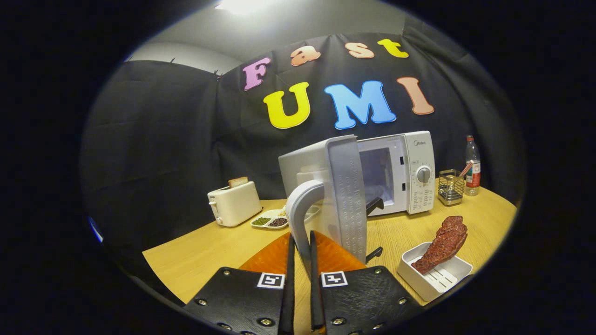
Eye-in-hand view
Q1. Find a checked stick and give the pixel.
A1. Not in frame.

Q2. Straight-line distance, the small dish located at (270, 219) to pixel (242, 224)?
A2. 13.5cm.

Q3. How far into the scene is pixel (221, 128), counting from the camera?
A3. 96.5cm.

